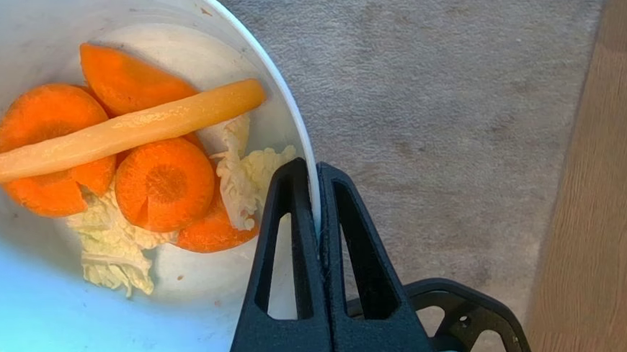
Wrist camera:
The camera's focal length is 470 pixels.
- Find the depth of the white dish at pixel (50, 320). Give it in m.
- 0.14 m
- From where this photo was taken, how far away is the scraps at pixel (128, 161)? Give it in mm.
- 135 mm
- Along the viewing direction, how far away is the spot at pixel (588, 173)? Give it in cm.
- 75 cm
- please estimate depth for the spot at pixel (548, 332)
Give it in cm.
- 81 cm
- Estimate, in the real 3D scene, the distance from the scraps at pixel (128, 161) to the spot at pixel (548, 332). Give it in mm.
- 862 mm
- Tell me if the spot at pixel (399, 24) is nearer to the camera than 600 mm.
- No
